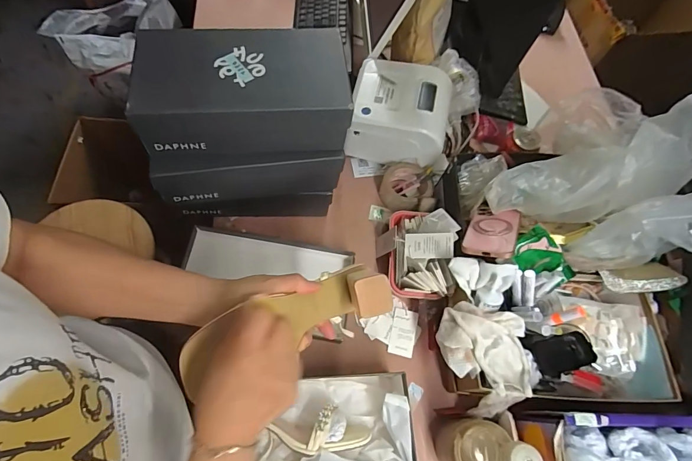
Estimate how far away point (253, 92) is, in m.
0.51
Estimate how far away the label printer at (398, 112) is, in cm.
76.3
